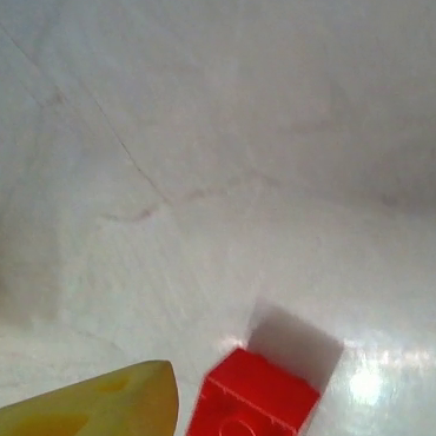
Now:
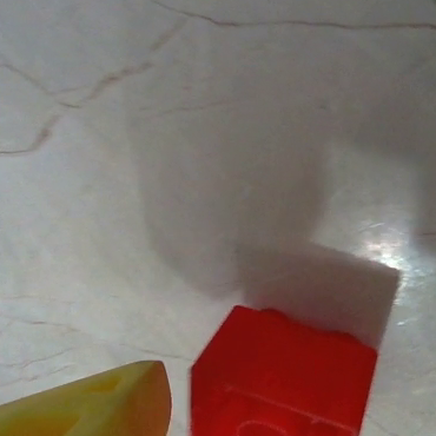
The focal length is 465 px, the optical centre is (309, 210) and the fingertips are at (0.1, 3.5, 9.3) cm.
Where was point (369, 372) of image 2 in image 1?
[311, 403]
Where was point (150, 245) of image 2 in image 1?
[190, 296]
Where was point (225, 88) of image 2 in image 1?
[264, 217]
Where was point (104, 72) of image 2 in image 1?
[195, 187]
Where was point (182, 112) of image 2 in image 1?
[235, 224]
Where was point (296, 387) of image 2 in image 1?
[264, 400]
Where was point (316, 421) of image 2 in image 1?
[273, 421]
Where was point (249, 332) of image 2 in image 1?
[242, 364]
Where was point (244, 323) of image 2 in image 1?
[240, 358]
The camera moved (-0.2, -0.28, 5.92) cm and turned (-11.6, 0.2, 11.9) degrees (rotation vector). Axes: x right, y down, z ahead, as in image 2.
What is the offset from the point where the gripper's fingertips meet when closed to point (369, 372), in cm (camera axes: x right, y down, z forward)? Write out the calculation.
Match in image 1: (311, 403)
Lens distortion: small
With the camera's turn undone = (311, 403) rotated by (11.6, -0.2, -11.9) degrees = (337, 296)
Disparity in y = 296 - 372 = -76 px
Pixels from centre = 296 - 210 = 86 px
Depth = (focal length · move down - pixels from centre · move ahead) / disparity = (465 · (-0.28) - 86 · 5.92) / (-76) = (-130.2 - 509.12) / (-76) = -639.32 / (-76) = 8.4 cm
Right of the camera = (x - centre x) · depth / focal length = (369 - 309) · 8.4 / 465 = 1.1 cm
Down from the camera = (y - centre y) · depth / focal length = (372 - 210) · 8.4 / 465 = 2.9 cm
From the fingertips = (right, down, depth) - fingertips = (1.1, 2.9, 8.4) - (0.1, 3.5, 9.3) = (1.0, -0.6, -0.9) cm
Between the fingers? yes
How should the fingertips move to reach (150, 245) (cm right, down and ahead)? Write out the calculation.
Match in image 1: (190, 296)
Lens distortion: small
With the camera's turn undone = (190, 296) rotated by (11.6, -0.2, -11.9) degrees = (201, 224)
Disparity in x = 201 - 150 = 51 px
Pixels from centre = 201 - 309 = -108 px
Depth = (focal length · move right - pixels from centre · move ahead) / disparity = (465 · (-0.2) - (-108) · 5.92) / 51 = (-93 - (-639.36)) / 51 = 546.36 / 51 = 10.7 cm
Right of the camera = (x - centre x) · depth / focal length = (150 - 309) · 10.7 / 465 = -3.7 cm
Down from the camera = (y - centre y) · depth / focal length = (245 - 210) · 10.7 / 465 = 0.8 cm
From the fingertips = (right, down, depth) - fingertips = (-3.7, 0.8, 10.7) - (0.1, 3.5, 9.3) = (-3.8, -2.7, 1.4) cm
Between the fingers? no
